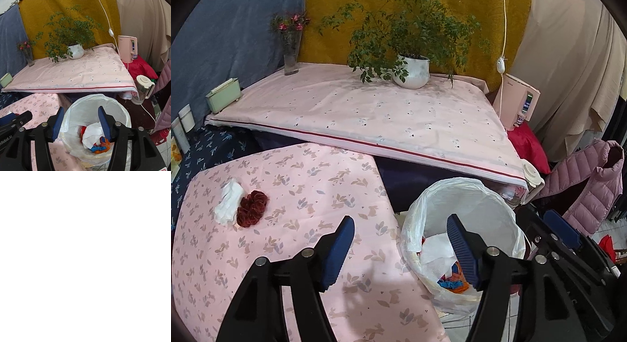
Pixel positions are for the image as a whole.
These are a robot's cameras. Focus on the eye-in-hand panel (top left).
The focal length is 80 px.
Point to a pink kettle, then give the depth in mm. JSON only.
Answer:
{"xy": [128, 48], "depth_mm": 572}

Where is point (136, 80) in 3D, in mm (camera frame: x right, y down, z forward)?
(376, -41, 513)

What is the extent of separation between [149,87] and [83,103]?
0.47m

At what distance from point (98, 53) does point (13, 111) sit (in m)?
0.86

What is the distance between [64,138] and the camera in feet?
0.71

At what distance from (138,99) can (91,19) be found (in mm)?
734

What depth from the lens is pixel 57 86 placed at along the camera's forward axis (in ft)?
1.40

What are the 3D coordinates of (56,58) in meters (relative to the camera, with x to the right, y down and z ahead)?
(-0.243, -0.233, 0.640)

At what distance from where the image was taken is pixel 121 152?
4.2cm

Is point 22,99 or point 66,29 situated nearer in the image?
point 22,99

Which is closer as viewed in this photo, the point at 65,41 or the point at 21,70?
the point at 65,41

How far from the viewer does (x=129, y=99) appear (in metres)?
0.38

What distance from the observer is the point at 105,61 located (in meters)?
0.60

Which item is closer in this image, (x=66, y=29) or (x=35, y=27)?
(x=66, y=29)

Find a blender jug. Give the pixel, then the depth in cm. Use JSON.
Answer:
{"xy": [142, 89], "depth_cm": 48.9}

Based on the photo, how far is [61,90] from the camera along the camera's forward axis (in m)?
0.42

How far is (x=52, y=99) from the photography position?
40.7 cm

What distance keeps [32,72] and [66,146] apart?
0.79 metres

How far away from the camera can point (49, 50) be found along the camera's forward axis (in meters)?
0.57

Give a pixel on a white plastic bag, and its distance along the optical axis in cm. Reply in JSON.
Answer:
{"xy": [106, 104], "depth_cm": 33.6}

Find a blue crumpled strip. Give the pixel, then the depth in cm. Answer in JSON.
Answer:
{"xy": [97, 148], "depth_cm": 29.2}
